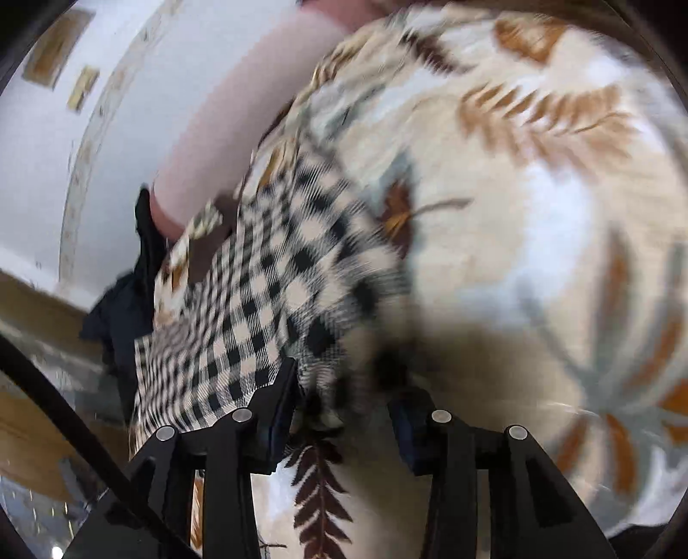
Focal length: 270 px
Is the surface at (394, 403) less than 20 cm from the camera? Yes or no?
Yes
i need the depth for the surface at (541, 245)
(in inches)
3.9 in
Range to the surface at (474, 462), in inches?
2.1 in
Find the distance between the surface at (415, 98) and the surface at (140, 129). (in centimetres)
90.5 cm
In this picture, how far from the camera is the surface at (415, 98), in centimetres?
17.8 cm
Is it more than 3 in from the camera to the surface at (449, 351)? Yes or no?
Yes
